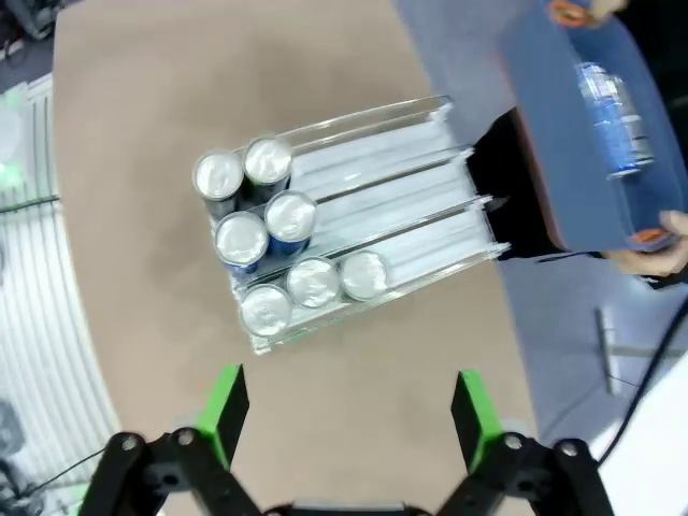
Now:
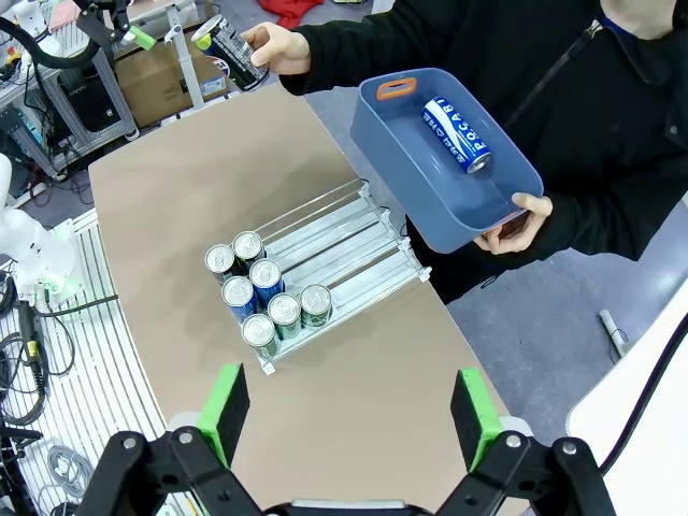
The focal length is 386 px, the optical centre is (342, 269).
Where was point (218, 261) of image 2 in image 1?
[215, 179]
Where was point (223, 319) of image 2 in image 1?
[206, 264]
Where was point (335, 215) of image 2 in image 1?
[393, 137]
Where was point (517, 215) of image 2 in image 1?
[670, 234]
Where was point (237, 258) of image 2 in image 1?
[246, 179]
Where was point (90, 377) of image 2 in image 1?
[19, 302]
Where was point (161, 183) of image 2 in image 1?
[150, 44]
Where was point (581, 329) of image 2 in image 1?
[577, 317]
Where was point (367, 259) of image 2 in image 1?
[426, 213]
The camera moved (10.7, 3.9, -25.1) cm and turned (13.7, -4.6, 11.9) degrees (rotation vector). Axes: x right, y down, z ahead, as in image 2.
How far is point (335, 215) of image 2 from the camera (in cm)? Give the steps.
In image 1: (393, 137)
Lens distortion: small
Corrected for the turn = (393, 137) rotated by (-13.7, 4.6, -11.9) degrees = (403, 222)
Disparity in x = 403 - 335 = 68 px
Pixels from centre = 403 - 342 = 61 px
Depth = (focal length * move right - pixels from centre * move ahead) / disparity = (386 * 10.7 - 61 * (-25.1)) / 68 = (4130.2 - (-1531.1)) / 68 = 5661.3 / 68 = 83.3 cm
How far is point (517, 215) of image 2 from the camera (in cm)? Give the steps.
In image 1: (670, 234)
Lens distortion: too large to triangulate
Depth ~ 54.0 cm
